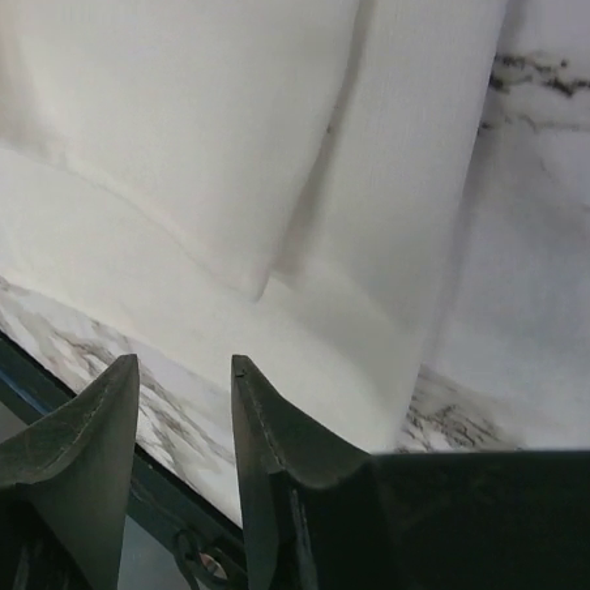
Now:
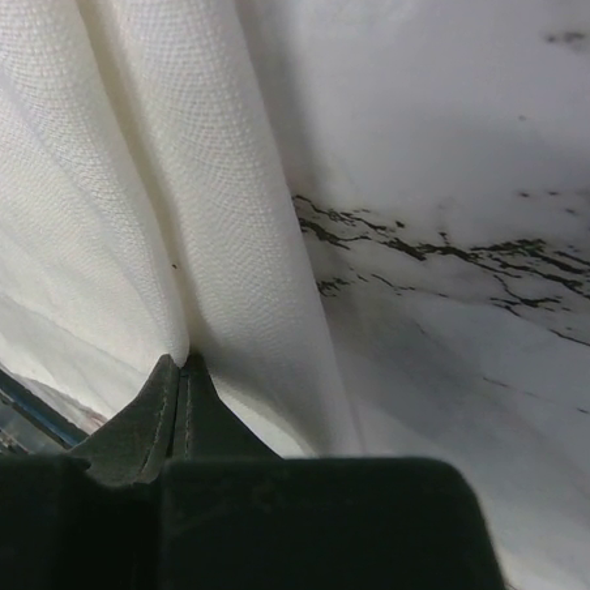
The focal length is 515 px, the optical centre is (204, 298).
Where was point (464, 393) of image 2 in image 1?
[557, 227]
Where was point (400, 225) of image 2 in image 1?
[563, 64]
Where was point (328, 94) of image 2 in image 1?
out of view
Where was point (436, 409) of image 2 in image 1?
[525, 249]
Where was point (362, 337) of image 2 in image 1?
[482, 183]
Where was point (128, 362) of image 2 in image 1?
[197, 254]
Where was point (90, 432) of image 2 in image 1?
[71, 377]
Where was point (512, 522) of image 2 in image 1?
[551, 367]
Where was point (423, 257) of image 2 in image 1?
[571, 93]
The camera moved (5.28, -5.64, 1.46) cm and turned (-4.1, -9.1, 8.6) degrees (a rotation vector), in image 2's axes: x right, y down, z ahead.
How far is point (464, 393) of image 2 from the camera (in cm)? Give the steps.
In image 1: (557, 227)
Lens distortion: small
Corrected for the turn = (557, 227) rotated by (4.1, 9.1, -8.6) degrees = (680, 109)
Parallax in y = 109 - 393 = -284 px
Pixels from centre = 109 - 298 = -189 px
Depth = (focal length · move down - pixels from centre · move ahead) / parallax = (515 · (-5.64) - (-189) · 1.46) / (-284) = (-2904.6 - (-275.94)) / (-284) = -2628.66 / (-284) = 9.3 cm
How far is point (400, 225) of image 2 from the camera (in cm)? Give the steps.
In image 1: (563, 64)
Lens distortion: too large to triangulate
Estimated depth ≈ 7.4 cm
